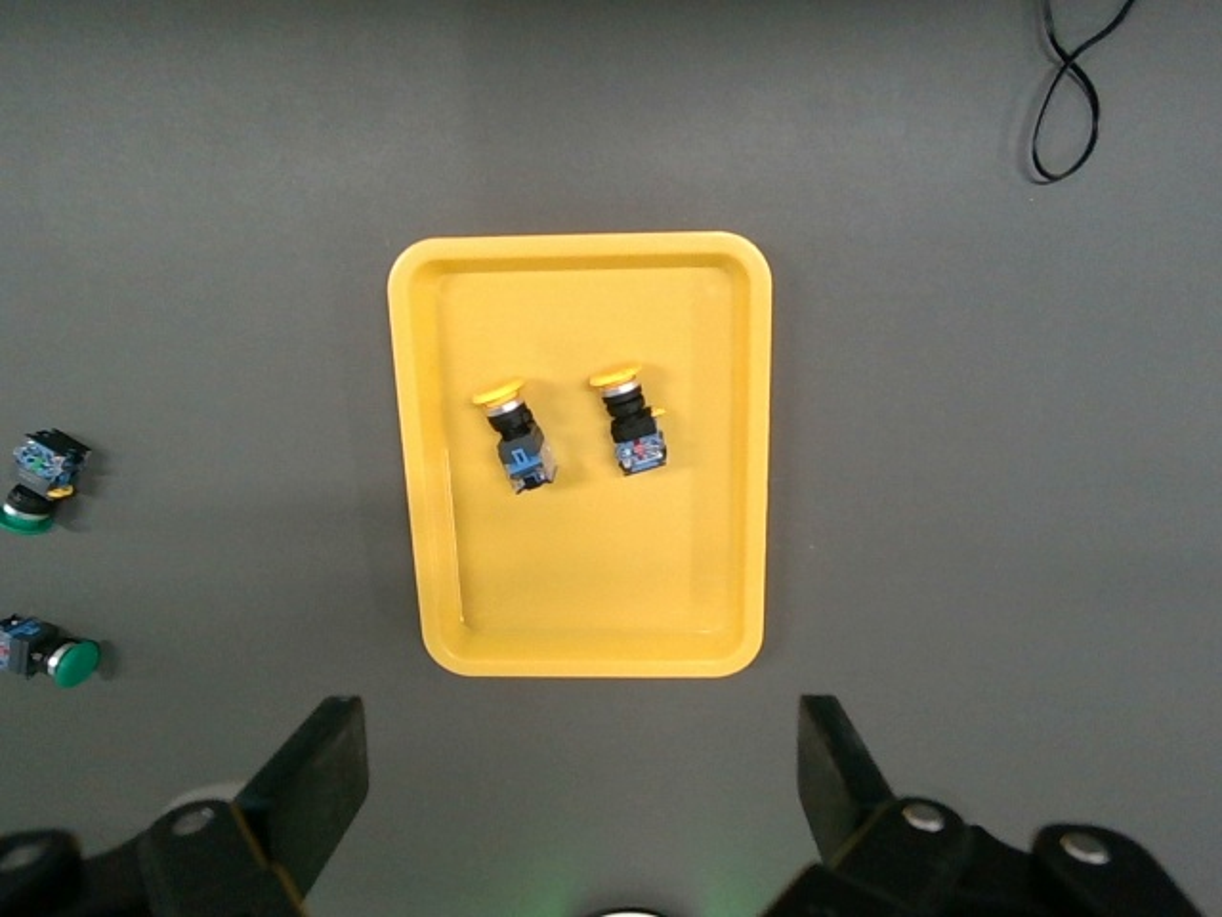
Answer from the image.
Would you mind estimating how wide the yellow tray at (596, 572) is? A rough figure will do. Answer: approximately 263 mm
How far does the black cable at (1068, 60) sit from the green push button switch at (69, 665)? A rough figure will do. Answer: approximately 871 mm
